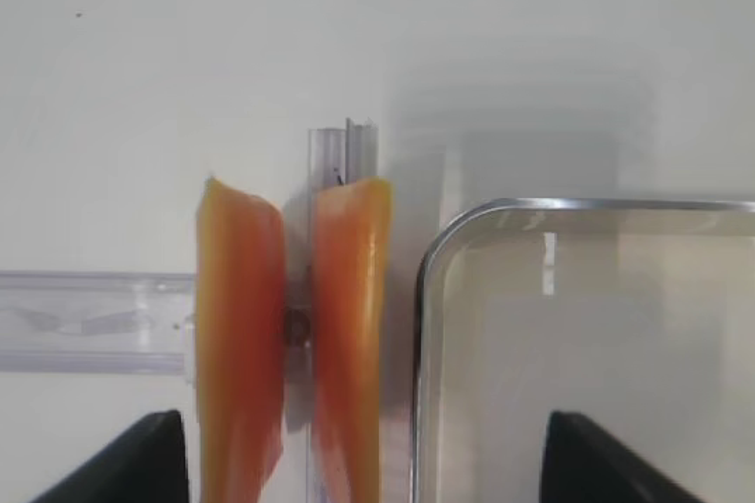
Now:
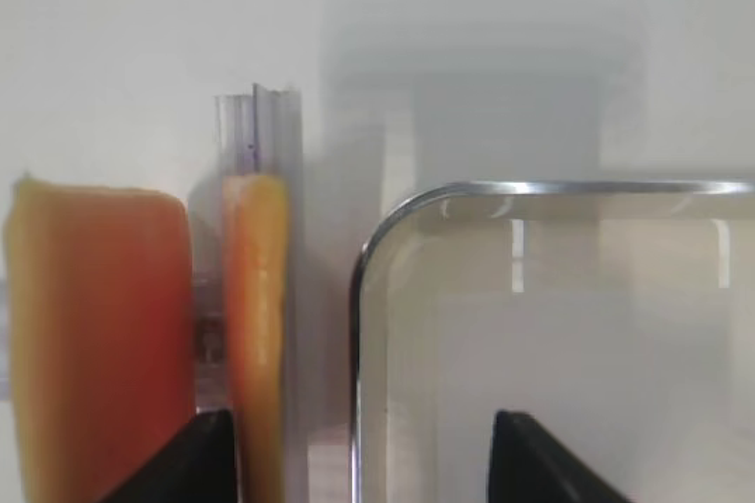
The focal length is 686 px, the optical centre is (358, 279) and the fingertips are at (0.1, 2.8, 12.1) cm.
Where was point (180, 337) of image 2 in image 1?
[276, 324]
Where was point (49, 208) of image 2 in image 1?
[225, 202]
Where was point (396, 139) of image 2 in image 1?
[453, 164]
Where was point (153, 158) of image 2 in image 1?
[256, 178]
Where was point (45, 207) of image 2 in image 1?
[223, 201]
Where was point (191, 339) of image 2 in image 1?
[282, 326]
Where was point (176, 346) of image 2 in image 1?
[273, 331]
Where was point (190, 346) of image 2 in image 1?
[281, 332]
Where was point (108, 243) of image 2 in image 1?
[250, 232]
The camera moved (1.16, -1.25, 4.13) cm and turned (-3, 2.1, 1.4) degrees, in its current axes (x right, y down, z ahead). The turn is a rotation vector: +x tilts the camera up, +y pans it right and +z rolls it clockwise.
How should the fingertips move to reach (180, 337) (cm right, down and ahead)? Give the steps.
In image 1: (276, 324)
Lens distortion: small
Without the rotation = (276, 324) rotated by (3, -2.1, -1.4) degrees = (251, 290)
Disparity in x = 251 − 180 = 71 px
Pixels from centre = 251 − 358 = -107 px
Depth = (focal length × move right − pixels from centre × move ahead) / disparity = (686 × 1.16 − (-107) × 4.13) / 71 = (795.76 − (-441.91)) / 71 = 1237.67 / 71 = 17.4 cm
Right of the camera = (x − centre x) × depth / focal length = (180 − 358) × 17.4 / 686 = -4.5 cm
Down from the camera = (y − centre y) × depth / focal length = (337 − 279) × 17.4 / 686 = 1.5 cm
From the fingertips = (right, down, depth) − fingertips = (-4.5, 1.5, 17.4) − (0.1, 2.8, 12.1) = (-4.6, -1.3, 5.3) cm
Would closing now pinch that exact spot? no
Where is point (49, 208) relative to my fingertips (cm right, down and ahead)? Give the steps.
In image 1: (225, 202)
Lens distortion: small
Without the rotation = (225, 202) rotated by (3, -2.1, -1.4) degrees = (195, 168)
Disparity in x = 195 − 49 = 146 px
Pixels from centre = 195 − 358 = -163 px
Depth = (focal length × move right − pixels from centre × move ahead) / disparity = (686 × 1.16 − (-163) × 4.13) / 146 = (795.76 − (-673.19)) / 146 = 1468.95 / 146 = 10.1 cm
Right of the camera = (x − centre x) × depth / focal length = (49 − 358) × 10.1 / 686 = -4.5 cm
Down from the camera = (y − centre y) × depth / focal length = (208 − 279) × 10.1 / 686 = -1.0 cm
From the fingertips = (right, down, depth) − fingertips = (-4.5, -1.0, 10.1) − (0.1, 2.8, 12.1) = (-4.6, -3.8, -2.0) cm
Would closing now pinch that exact spot? no
